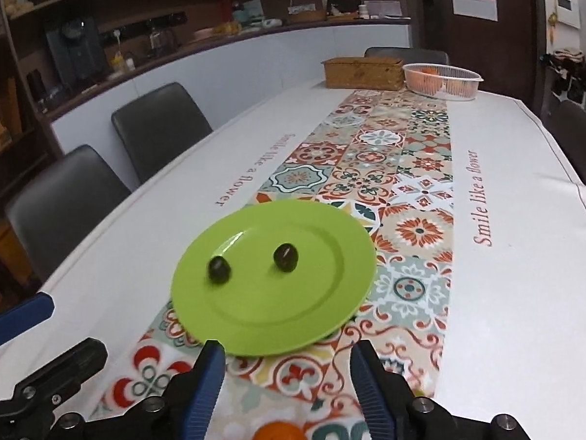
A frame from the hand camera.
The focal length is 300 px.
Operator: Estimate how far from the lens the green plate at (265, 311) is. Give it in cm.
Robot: 28.7cm
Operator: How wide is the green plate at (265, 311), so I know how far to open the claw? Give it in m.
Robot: 0.214m
